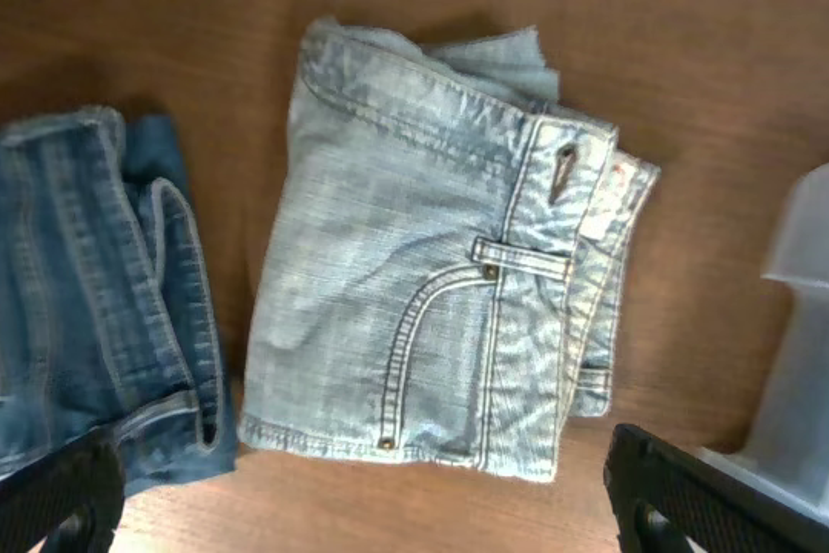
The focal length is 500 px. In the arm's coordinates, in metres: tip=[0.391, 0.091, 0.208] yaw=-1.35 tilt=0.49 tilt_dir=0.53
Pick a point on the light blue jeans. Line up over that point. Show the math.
Light blue jeans: pixel (433, 329)
Going straight down, the gripper lands at: (419, 342)
Offset right in the image ~ 0.009 m
Offset up in the image ~ 0.006 m
Image right, in the arm's axes = (cos(yaw), sin(yaw)) = (cos(-1.35), sin(-1.35)) = (0.219, -0.976)
Image up, in the arm's axes = (-sin(yaw), cos(yaw)) = (0.976, 0.219)
Move = offset right * image right + offset up * image up = 0.009 * (0.219, -0.976) + 0.006 * (0.976, 0.219) = (0.008, -0.007) m
Target = tip + move = (0.391, 0.091) + (0.008, -0.007) = (0.399, 0.084) m
Distance to move = sqrt(0.008**2 + (-0.007)**2) = 0.011 m
Already lined up (within 0.02 m)? 0.011 < 0.02, so yes
